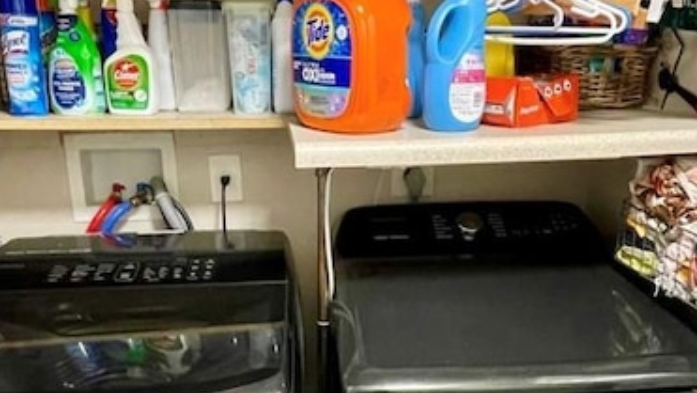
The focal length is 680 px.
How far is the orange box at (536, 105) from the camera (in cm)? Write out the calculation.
Edge pixels: (485, 103), (579, 101)
Physical span: about 17.4 cm
Apparent span = sqrt((579 - 485)^2 + (103 - 101)^2) = 94 px
Distance from the camera = focal length * physical span / apparent span = 680 * 17.4 / 94 = 125.9 cm
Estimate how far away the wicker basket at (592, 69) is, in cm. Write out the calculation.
Edge pixels: (517, 75), (653, 65)
Physical span: about 28.3 cm
Apparent span = sqrt((653 - 517)^2 + (75 - 65)^2) = 136 px
Distance from the camera = focal length * physical span / apparent span = 680 * 28.3 / 136 = 141.5 cm
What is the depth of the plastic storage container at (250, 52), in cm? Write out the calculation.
Edge pixels: (246, 2), (250, 116)
Physical span: about 24.1 cm
Apparent span = sqrt((250 - 246)^2 + (116 - 2)^2) = 114 px
Distance from the camera = focal length * physical span / apparent span = 680 * 24.1 / 114 = 143.8 cm
